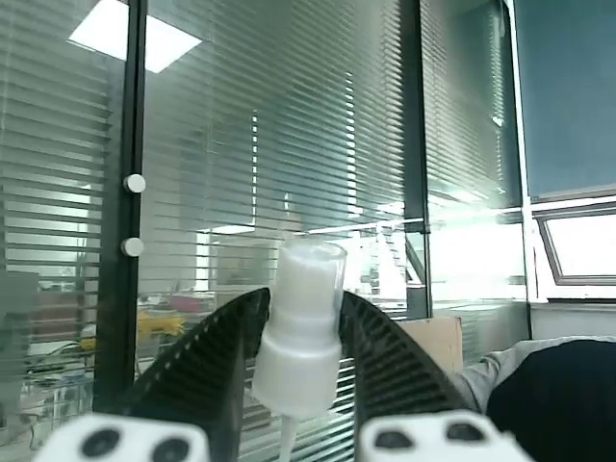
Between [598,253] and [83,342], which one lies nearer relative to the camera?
[83,342]

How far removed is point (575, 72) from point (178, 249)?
1.88 meters

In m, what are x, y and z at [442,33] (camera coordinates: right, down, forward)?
(0.432, -0.678, 1.494)

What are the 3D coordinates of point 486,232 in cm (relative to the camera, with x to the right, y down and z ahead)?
(66.4, 0.5, 169.6)

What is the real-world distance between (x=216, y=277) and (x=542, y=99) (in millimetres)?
1791

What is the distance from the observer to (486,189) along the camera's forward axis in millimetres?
1714

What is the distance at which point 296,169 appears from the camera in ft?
3.24

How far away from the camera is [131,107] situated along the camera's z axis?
705 millimetres

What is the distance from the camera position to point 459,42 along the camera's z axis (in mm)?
1590

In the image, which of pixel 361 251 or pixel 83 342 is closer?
pixel 83 342

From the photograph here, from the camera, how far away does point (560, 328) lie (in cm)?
195.9

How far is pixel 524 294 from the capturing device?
195.0 centimetres

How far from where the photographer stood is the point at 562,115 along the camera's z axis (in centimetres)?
189.9

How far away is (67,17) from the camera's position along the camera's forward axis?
642 millimetres

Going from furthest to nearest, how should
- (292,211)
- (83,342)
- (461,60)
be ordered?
1. (461,60)
2. (292,211)
3. (83,342)

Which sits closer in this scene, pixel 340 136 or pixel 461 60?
pixel 340 136

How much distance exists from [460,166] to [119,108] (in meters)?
1.20

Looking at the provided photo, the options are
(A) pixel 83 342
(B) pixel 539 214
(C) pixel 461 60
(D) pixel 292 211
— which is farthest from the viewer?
(B) pixel 539 214

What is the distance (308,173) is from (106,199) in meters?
0.47

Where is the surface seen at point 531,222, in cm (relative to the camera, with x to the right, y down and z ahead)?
(99.3, -3.8, 200.8)

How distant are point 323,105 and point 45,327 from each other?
741mm

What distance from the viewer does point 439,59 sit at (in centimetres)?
147.5

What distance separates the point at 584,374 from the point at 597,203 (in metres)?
1.47
